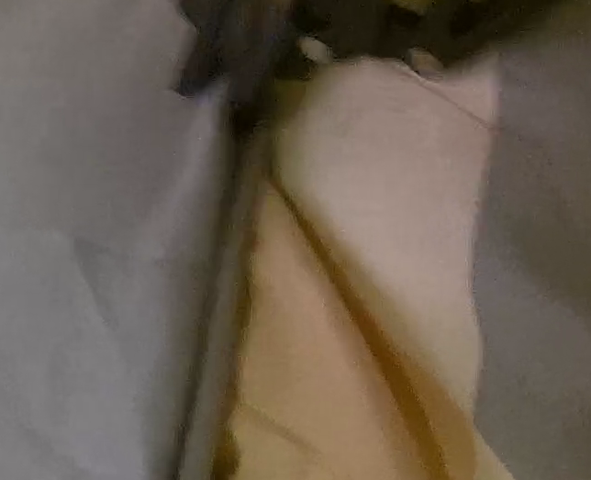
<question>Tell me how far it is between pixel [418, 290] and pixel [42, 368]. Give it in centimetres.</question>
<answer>approximately 11.8 cm</answer>
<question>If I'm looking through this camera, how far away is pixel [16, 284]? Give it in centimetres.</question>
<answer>approximately 21.9 cm</answer>
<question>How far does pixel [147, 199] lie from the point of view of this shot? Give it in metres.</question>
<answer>approximately 0.212 m</answer>
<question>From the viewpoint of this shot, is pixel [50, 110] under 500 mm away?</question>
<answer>yes</answer>
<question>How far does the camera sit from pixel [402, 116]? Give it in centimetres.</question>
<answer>approximately 18.8 cm</answer>
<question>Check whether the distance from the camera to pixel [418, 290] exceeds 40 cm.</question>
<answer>no</answer>
